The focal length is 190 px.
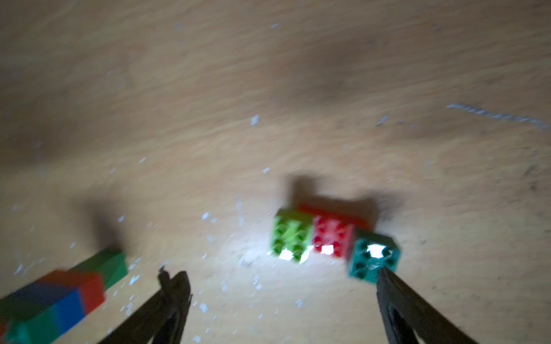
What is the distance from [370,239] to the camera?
5.53 inches

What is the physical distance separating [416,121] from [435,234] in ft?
0.30

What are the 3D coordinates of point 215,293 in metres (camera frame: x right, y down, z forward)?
(-0.074, 0.134, 0.225)

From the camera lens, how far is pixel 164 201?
0.22m

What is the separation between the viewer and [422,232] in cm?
16.5

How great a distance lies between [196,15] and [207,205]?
0.549 ft

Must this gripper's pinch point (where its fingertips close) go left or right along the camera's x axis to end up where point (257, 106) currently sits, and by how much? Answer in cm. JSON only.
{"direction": "left", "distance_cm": 2.0}

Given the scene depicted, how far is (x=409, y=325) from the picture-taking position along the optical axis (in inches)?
2.91

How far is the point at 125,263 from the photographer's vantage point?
24.5cm

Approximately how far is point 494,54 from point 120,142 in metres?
0.34

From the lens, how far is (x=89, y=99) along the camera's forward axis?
21.4 cm

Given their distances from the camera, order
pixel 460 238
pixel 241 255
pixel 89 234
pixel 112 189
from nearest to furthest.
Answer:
pixel 460 238 → pixel 241 255 → pixel 112 189 → pixel 89 234

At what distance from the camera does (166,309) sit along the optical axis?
0.08m

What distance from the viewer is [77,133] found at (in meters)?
0.23

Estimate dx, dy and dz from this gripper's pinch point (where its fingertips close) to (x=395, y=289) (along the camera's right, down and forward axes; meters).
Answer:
(0.048, -0.004, -0.014)

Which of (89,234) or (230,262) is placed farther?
(89,234)

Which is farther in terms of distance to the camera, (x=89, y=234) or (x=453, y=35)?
(x=89, y=234)

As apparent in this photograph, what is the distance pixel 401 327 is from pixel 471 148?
0.458 ft

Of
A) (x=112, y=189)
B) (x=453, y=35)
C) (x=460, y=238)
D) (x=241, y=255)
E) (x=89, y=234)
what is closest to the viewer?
(x=453, y=35)

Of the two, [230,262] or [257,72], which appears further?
[230,262]

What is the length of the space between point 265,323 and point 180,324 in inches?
6.32

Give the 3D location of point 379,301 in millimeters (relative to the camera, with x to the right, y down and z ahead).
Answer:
(49, 59, 93)

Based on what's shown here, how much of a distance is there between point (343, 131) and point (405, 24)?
0.08m

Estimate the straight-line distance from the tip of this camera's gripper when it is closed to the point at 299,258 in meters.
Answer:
0.06

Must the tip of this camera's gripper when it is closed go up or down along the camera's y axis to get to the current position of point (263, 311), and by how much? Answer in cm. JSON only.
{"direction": "down", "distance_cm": 9.6}

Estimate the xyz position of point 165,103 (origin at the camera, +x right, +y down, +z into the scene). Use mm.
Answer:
(-114, -63, 194)

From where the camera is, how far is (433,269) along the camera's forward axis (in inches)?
6.64
